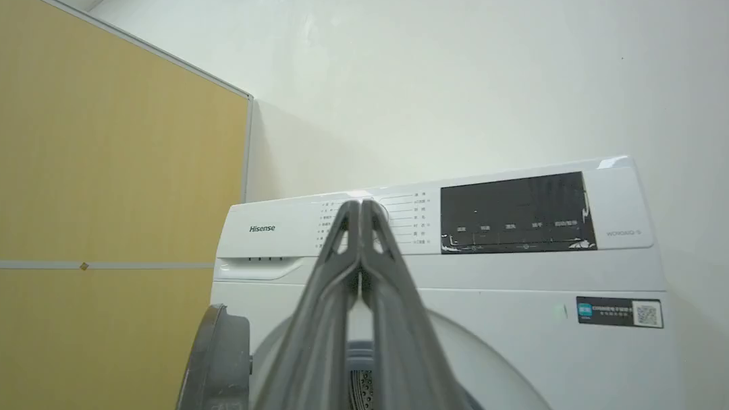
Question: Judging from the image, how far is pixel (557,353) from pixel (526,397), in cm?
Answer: 6.1 centimetres

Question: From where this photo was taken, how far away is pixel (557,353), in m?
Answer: 0.322 metres

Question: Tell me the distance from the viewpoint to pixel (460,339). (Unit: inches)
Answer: 15.0 inches

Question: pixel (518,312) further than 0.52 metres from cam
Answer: no

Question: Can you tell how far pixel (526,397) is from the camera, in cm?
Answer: 34.2 centimetres

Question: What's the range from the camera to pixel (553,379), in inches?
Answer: 12.7 inches

